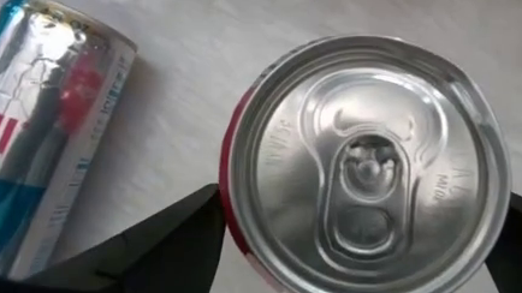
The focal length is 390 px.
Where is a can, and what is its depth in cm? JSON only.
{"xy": [365, 174], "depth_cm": 7.8}
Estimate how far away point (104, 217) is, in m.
0.193
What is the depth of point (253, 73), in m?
0.200
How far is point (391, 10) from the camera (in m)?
0.204
